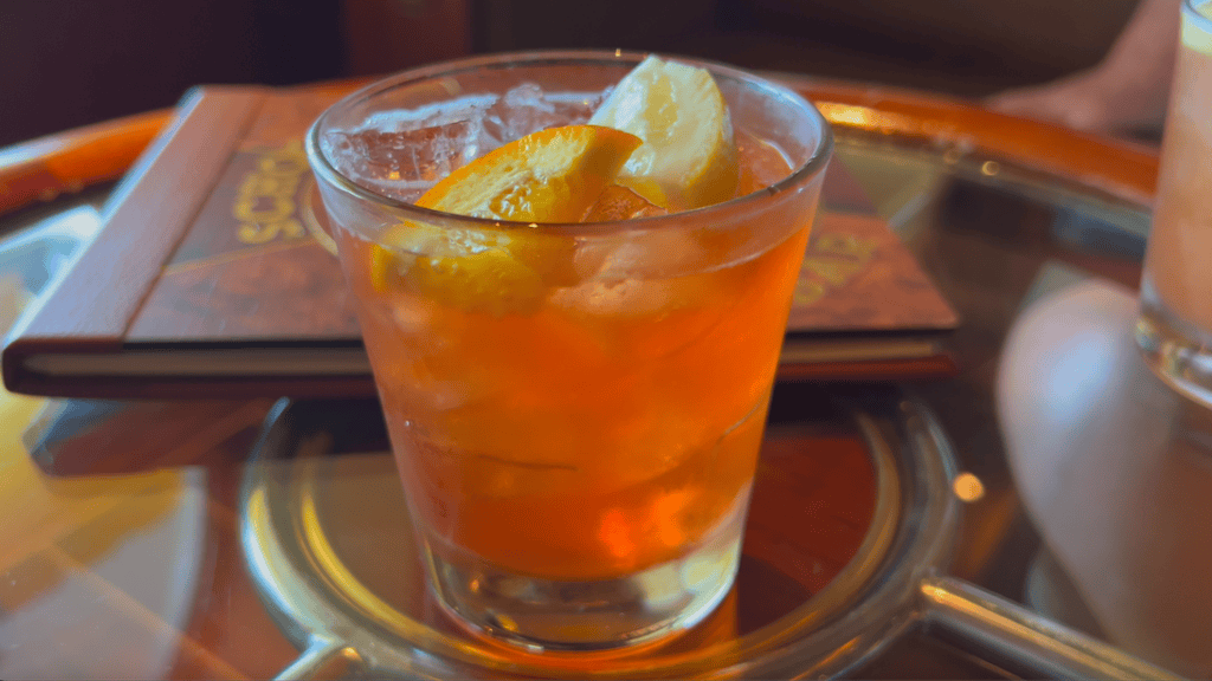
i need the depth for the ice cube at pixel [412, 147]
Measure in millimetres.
It's 254 mm away.
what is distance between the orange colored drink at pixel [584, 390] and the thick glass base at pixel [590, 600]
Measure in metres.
approx 0.043 m
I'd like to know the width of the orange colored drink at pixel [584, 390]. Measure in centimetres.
Maybe 10.2 cm.
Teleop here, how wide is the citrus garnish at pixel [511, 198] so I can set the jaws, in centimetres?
I'd put it at 2.3 cm.
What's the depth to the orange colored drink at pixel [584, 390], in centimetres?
21.5 cm.
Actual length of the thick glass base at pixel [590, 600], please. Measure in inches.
My estimate is 2.0 in.
